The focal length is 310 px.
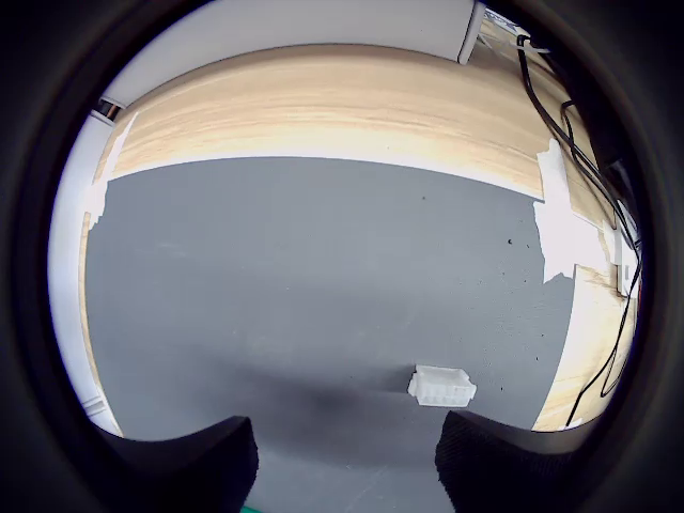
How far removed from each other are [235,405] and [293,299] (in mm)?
70

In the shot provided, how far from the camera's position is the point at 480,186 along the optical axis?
0.129 meters

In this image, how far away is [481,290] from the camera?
0.417 feet

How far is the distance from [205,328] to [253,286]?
0.123ft

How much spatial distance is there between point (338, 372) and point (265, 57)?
0.664ft

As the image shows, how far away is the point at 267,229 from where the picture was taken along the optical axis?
13.7 centimetres

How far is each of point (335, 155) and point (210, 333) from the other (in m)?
0.109

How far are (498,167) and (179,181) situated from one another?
0.179 meters

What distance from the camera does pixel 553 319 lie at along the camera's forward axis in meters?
0.121

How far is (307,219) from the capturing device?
136 millimetres

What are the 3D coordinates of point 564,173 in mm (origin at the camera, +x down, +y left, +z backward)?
(-59, -143, -124)

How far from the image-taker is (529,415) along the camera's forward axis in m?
0.118

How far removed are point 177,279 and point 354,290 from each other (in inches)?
3.77

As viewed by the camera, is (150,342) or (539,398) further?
(150,342)

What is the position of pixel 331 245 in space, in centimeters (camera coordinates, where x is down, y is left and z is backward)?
(-0.9, 0.6, -13.4)

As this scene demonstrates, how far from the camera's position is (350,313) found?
132mm

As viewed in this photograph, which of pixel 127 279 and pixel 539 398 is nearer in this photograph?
pixel 539 398

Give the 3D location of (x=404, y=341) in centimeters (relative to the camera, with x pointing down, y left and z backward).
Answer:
(3.4, -2.6, -12.9)

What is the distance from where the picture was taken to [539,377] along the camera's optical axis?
0.393ft

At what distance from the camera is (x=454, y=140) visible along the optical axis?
0.433 feet
